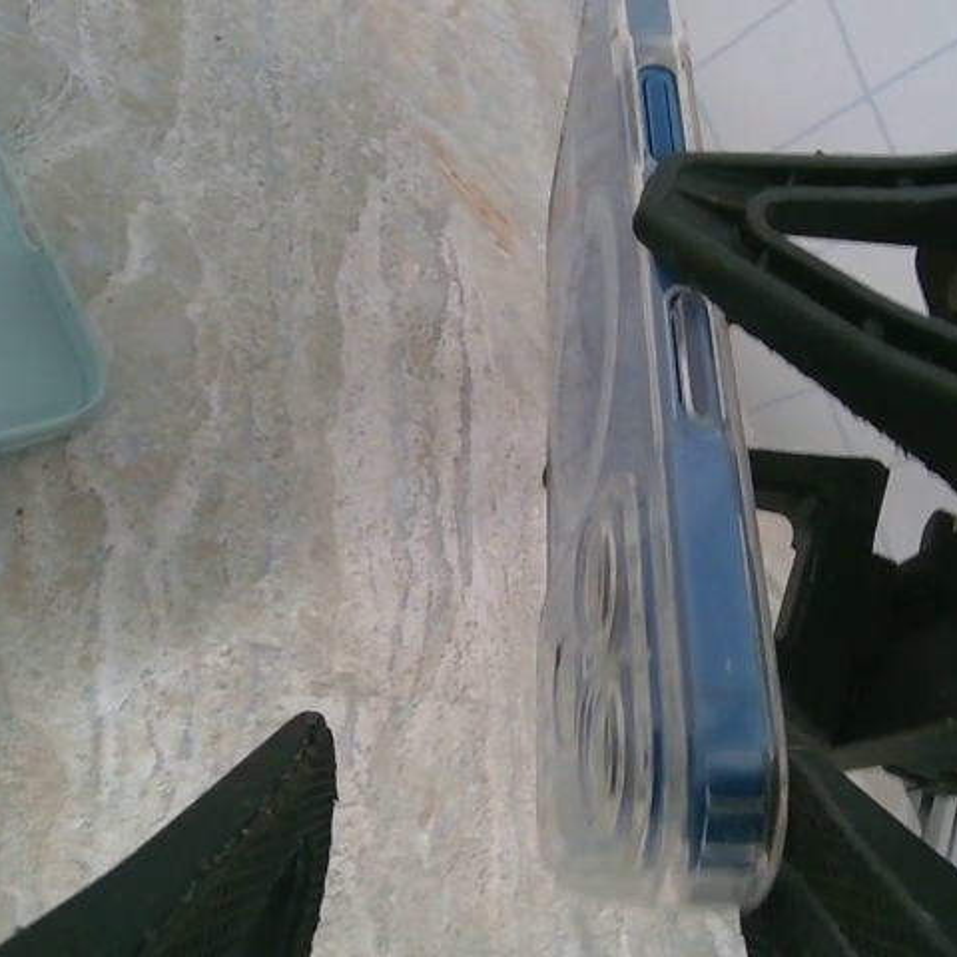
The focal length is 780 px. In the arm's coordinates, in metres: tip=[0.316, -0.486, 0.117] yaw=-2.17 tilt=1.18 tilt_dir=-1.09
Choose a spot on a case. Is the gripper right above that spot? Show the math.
Case: pixel (660, 708)
Spot straight below the gripper: (139, 804)
Offset right in the picture: about -0.009 m, ignoring height (the point only appears right of the landing spot because of the viewpoint)
Offset up in the picture: about 0.000 m
Picture right, in the arm's axes = (cos(yaw), sin(yaw)) = (cos(-2.17), sin(-2.17)) = (-0.564, -0.826)
Picture up, in the arm's axes = (-sin(yaw), cos(yaw)) = (0.826, -0.564)
Move = offset right * picture right + offset up * picture up = -0.009 * (-0.564, -0.826) + 0.000 * (0.826, -0.564) = (0.005, 0.007) m
Target = tip + move = (0.316, -0.486) + (0.005, 0.007) = (0.321, -0.479) m
Length of the move = sqrt(0.005^2 + 0.007^2) = 0.009 m
Lined up (within 0.02 m)? 0.009 < 0.02, so yes
